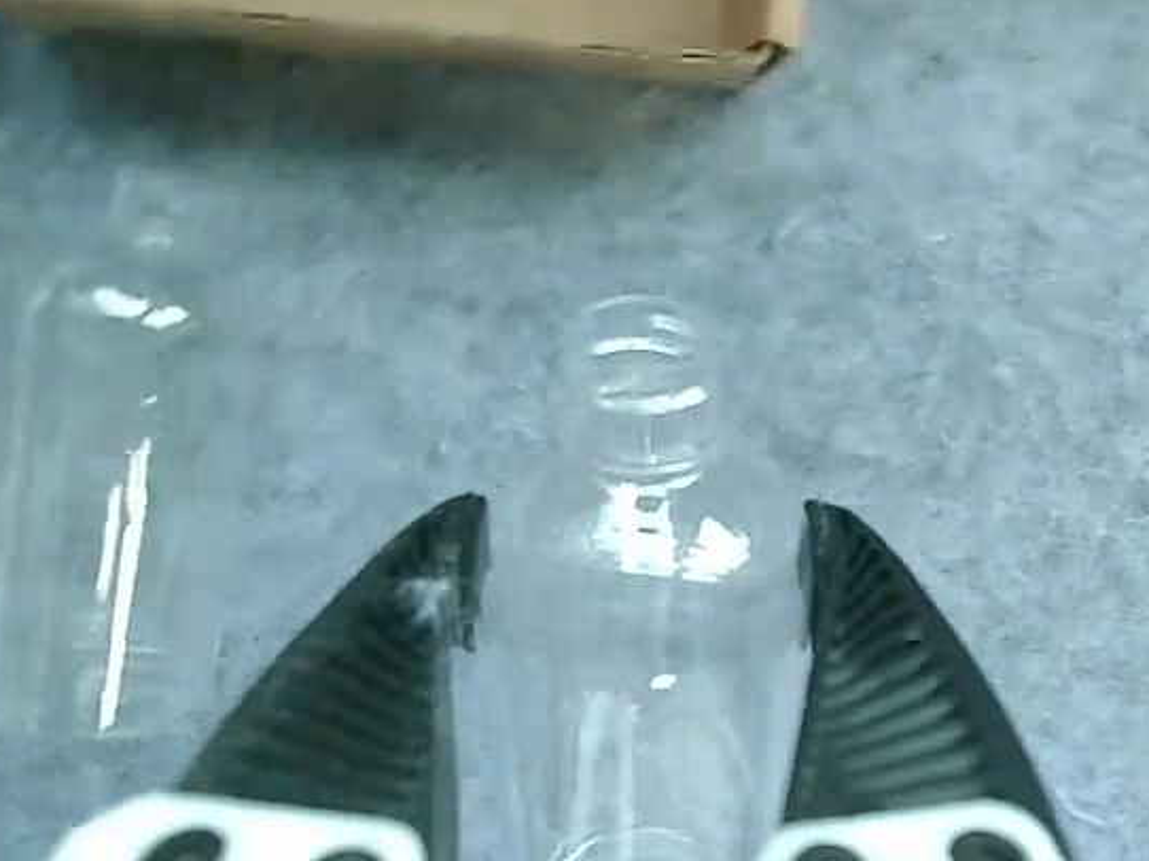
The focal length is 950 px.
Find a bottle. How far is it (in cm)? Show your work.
Position in the image: (100, 637)
Edges: (100, 238), (100, 741)
Span in pixels = 741 − 238 = 503 px
Actual span ≈ 11.3 cm
Depth = focal length × actual span ÷ span in pixels = 950 × 11.3 ÷ 503 = 21.3 cm
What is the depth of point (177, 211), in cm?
20.4
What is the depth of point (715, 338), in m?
0.214
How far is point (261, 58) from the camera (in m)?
0.201
